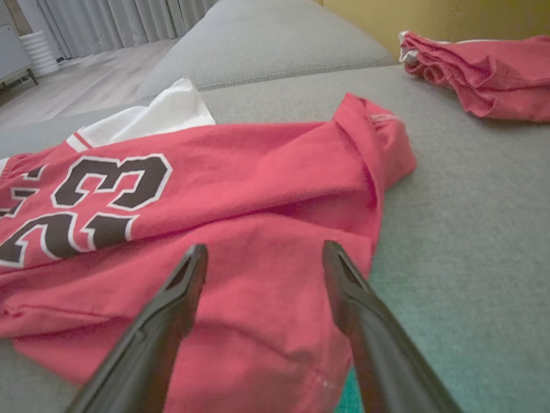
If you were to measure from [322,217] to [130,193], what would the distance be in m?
0.108

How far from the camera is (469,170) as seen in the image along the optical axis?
18.7 centimetres

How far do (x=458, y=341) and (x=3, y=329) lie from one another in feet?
0.675

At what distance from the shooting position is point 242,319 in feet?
0.356

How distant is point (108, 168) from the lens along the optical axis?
179 mm

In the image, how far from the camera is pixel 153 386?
59 mm

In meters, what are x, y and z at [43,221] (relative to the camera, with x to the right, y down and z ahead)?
(-0.132, 0.008, 0.152)

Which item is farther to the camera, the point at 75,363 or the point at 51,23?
the point at 51,23

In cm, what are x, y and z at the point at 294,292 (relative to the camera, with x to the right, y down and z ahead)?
(0.8, 3.6, 11.7)

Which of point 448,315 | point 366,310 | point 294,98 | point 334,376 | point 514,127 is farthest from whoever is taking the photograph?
point 294,98

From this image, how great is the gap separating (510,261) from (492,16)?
50.8 centimetres

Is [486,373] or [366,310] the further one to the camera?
[486,373]

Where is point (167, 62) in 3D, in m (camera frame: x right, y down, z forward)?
(-0.251, -0.334, 0.667)

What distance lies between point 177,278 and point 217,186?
76 millimetres

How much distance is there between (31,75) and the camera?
7.936 ft

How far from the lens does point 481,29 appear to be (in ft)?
1.556

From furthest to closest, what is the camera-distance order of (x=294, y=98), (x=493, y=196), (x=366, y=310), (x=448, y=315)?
(x=294, y=98) > (x=493, y=196) > (x=448, y=315) > (x=366, y=310)

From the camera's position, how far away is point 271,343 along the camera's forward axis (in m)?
0.105

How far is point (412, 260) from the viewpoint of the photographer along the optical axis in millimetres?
144

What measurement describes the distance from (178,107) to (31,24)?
12.494 feet

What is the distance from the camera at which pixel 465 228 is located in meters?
0.155

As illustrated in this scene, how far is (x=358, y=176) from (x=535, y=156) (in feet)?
0.472
